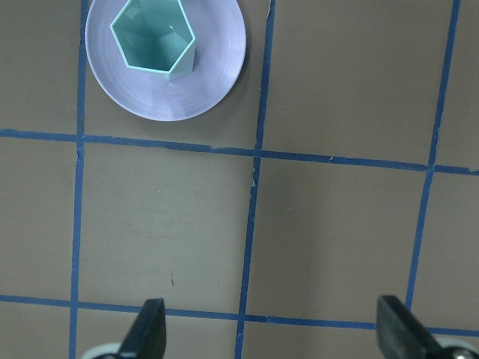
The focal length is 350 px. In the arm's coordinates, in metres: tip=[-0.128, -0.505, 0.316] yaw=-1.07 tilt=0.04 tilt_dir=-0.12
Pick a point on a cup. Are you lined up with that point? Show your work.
Cup: pixel (153, 38)
Where the gripper would land: (246, 204)
Gap right in the image ≈ -0.114 m
Gap up in the image ≈ 0.219 m
Image right, in the arm's axes = (cos(yaw), sin(yaw)) = (cos(-1.07), sin(-1.07)) = (0.480, -0.877)
Image up, in the arm's axes = (-sin(yaw), cos(yaw)) = (0.877, 0.480)
Move = gap right × image right + gap up × image up = -0.114 × (0.480, -0.877) + 0.219 × (0.877, 0.480) = (0.137, 0.205) m
Goal = tip + move = (-0.128, -0.505) + (0.137, 0.205) = (0.009, -0.300) m
Distance to move = √(0.137² + 0.205²) = 0.247 m
Lined up (within 0.02 m)? 0.247 ≥ 0.02, so no
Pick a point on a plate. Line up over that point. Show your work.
Plate: pixel (217, 51)
Where the gripper would land: (246, 204)
Gap right in the image ≈ -0.035 m
Gap up in the image ≈ 0.204 m
Image right, in the arm's axes = (cos(yaw), sin(yaw)) = (cos(-1.07), sin(-1.07)) = (0.480, -0.877)
Image up, in the arm's axes = (-sin(yaw), cos(yaw)) = (0.877, 0.480)
Move = gap right × image right + gap up × image up = -0.035 × (0.480, -0.877) + 0.204 × (0.877, 0.480) = (0.162, 0.129) m
Goal = tip + move = (-0.128, -0.505) + (0.162, 0.129) = (0.034, -0.376) m
Distance to move = √(0.162² + 0.129²) = 0.207 m
Already lined up (within 0.02 m)? 0.207 ≥ 0.02, so no
